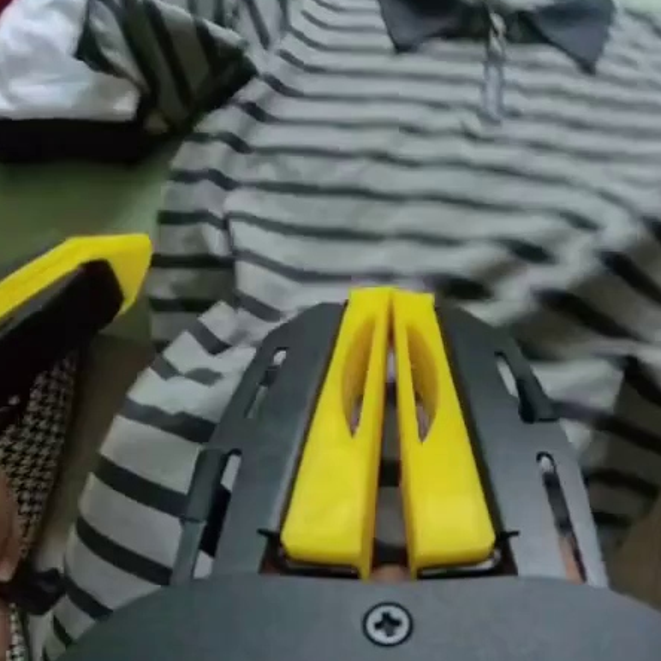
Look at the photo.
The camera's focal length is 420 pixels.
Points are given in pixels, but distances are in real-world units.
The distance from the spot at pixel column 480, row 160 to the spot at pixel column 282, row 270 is 17 centimetres.
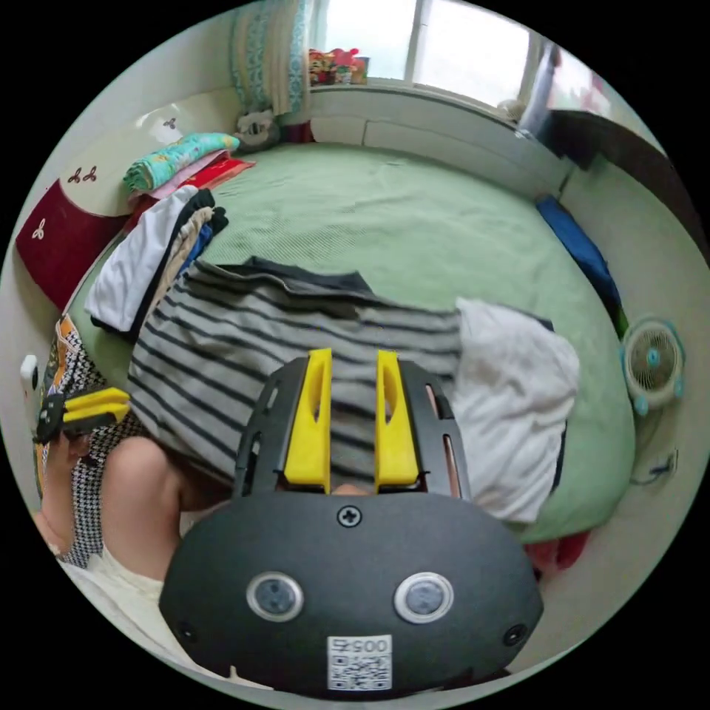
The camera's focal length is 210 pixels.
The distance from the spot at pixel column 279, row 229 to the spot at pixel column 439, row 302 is 41 centimetres.
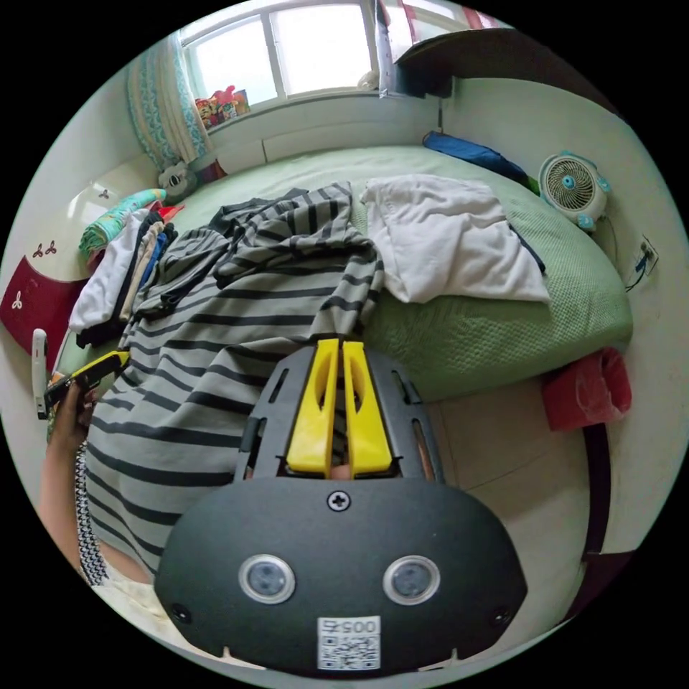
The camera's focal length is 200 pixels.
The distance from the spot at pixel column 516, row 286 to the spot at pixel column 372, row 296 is 20 centimetres.
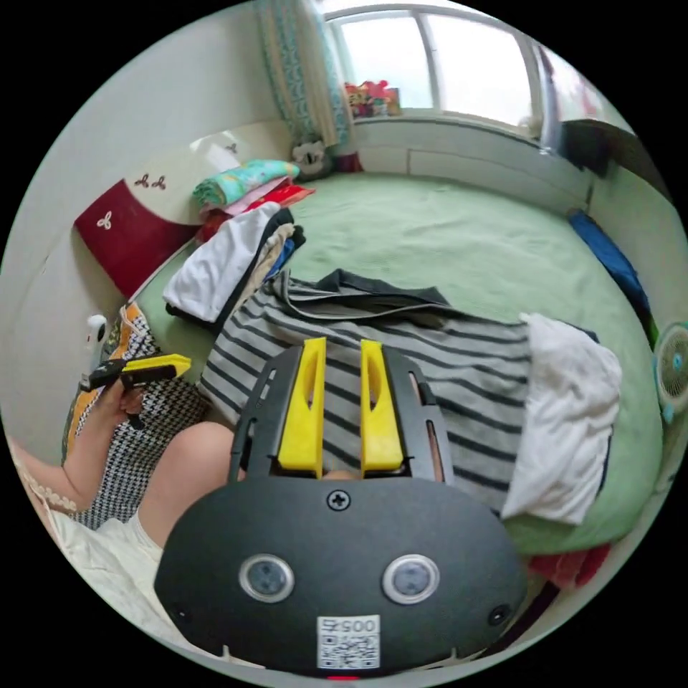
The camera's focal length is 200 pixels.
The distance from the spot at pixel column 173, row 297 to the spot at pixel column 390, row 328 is 54 centimetres.
